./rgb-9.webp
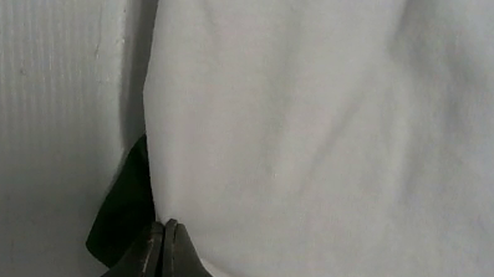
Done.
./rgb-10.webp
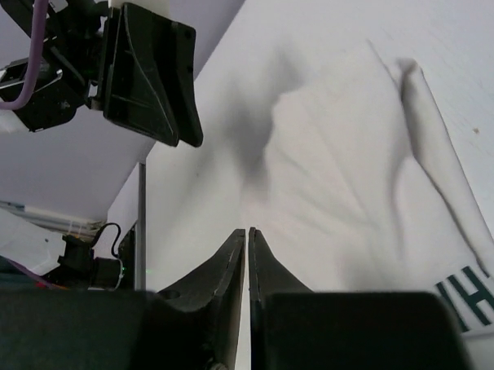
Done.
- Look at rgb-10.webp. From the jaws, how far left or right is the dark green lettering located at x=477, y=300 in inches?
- Roughly 4.8 inches to the right for the dark green lettering located at x=477, y=300.
